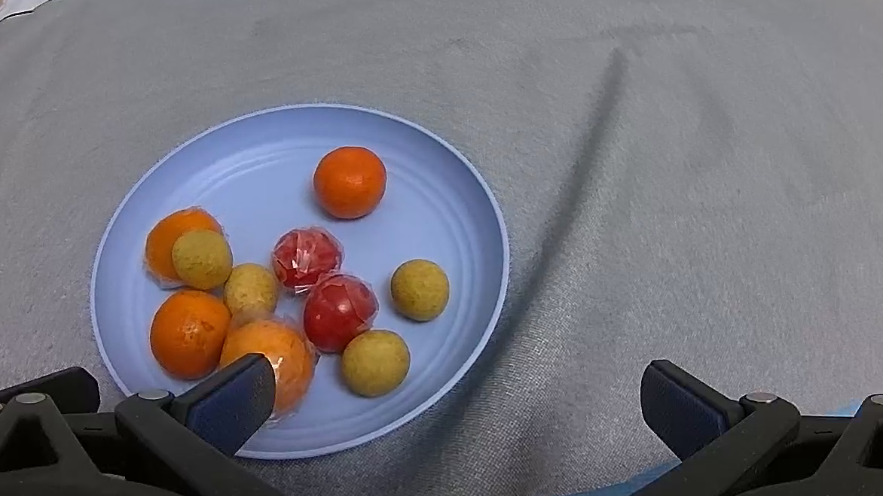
Q: Not the length, the width: how wide is the small yellow fruit near (378, 354)? Report lengths in centimetres.
A: about 2.9 cm
Q: Based on this photo, what's the distance between the grey cover near (755, 168) and the small yellow fruit near (378, 354)? Report lengths in centimetres.
A: about 26.7 cm
Q: Which of the small yellow fruit near (378, 354) and the blue plate is the camera farther from?
A: the blue plate
